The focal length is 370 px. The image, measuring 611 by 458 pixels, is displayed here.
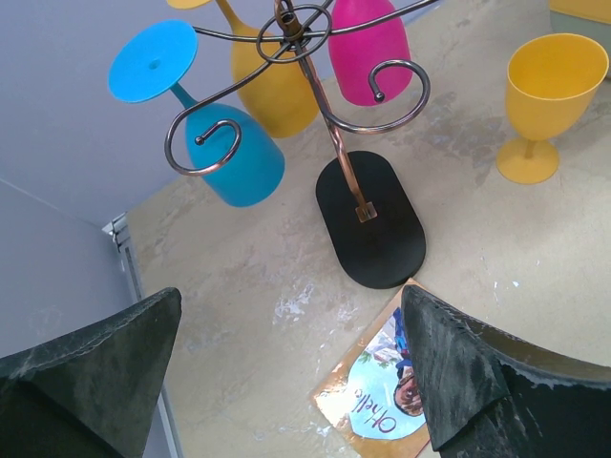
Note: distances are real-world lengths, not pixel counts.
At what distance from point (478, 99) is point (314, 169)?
27.2 cm

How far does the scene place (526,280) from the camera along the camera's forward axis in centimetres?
44.1

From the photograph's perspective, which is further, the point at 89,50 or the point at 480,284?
the point at 89,50

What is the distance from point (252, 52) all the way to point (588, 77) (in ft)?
1.086

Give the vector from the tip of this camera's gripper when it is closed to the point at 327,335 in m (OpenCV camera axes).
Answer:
(0.032, 0.112, 0.345)

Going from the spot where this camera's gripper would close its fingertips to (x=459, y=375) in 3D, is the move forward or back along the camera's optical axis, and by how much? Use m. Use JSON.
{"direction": "back", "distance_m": 0.055}

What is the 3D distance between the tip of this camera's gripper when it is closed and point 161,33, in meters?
0.236

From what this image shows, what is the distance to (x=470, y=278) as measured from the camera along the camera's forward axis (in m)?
0.463

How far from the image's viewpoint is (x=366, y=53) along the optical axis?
0.348 m

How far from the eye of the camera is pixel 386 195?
52.8 cm

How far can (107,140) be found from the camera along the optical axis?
605 millimetres

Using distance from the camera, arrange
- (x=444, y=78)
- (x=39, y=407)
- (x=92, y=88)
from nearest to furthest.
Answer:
(x=39, y=407) → (x=92, y=88) → (x=444, y=78)

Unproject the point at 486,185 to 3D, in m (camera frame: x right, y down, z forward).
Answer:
(0.240, -0.064, 0.503)

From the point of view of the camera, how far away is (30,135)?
54.4 cm

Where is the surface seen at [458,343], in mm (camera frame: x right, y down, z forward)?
(38, 28, 94)

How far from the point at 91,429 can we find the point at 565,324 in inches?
18.56

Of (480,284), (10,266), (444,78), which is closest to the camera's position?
(480,284)

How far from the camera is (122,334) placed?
10.1cm

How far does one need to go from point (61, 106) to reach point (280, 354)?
18.76 inches

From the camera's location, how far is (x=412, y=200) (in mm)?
530

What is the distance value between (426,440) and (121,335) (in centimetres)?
41.0

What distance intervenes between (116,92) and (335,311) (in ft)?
1.187

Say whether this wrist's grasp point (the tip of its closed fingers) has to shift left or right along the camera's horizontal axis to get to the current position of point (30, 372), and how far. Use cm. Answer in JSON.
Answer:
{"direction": "left", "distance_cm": 4.5}

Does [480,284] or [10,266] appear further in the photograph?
[10,266]

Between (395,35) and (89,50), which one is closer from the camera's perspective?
(395,35)

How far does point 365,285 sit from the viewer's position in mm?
488

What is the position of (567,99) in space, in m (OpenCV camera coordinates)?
(0.238, -0.123, 0.339)
